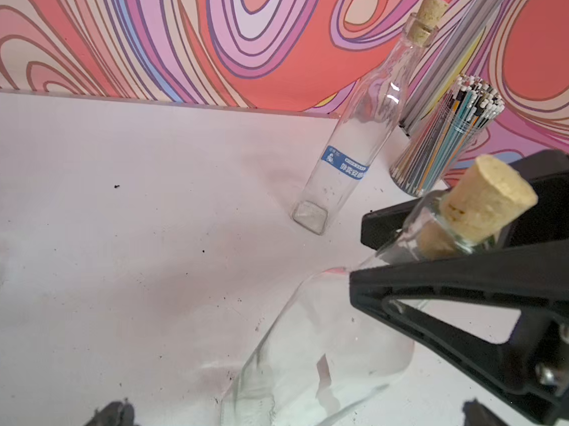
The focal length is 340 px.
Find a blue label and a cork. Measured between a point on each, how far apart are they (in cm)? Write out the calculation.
Blue label: at (346, 163), depth ~ 38.0 cm
Cork: at (485, 206), depth ~ 11.2 cm
Difference in the image plane ~ 6.4 cm
Depth difference = 38.0 - 11.2 = 26.8 cm
Straight-line distance = sqrt(difference in the image plane**2 + depth difference**2) = sqrt(6.4**2 + 26.8**2) = 27.6 cm
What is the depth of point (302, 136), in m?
0.600
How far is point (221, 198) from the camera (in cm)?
44.1
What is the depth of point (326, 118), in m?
0.668
